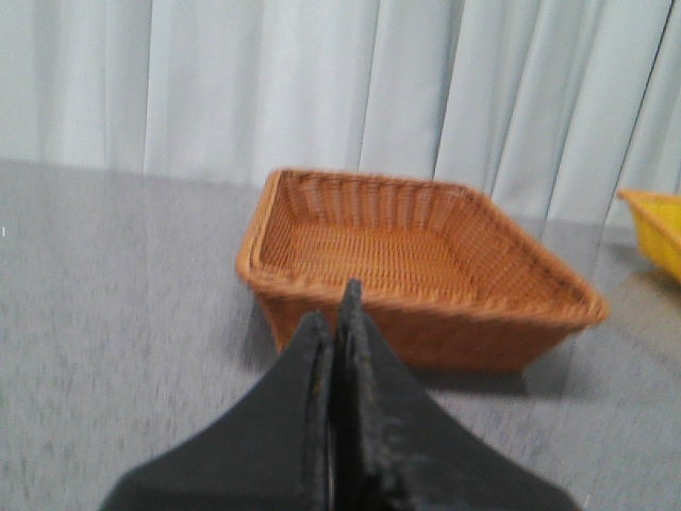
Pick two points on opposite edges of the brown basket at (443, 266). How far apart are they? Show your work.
True size: about 23.8 cm
Edges: (240, 252), (597, 294)
Size in pixels = sqrt((597 - 240)^2 + (294 - 252)^2) = 359 px
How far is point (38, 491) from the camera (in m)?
0.231
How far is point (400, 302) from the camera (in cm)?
30.6
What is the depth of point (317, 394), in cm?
8.8
